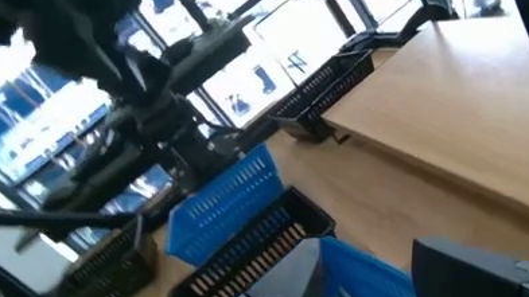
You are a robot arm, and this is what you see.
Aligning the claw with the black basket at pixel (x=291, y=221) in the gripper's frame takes 5.1 cm left and 13.8 cm down.
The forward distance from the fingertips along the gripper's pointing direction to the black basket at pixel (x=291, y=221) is 30.7 cm.
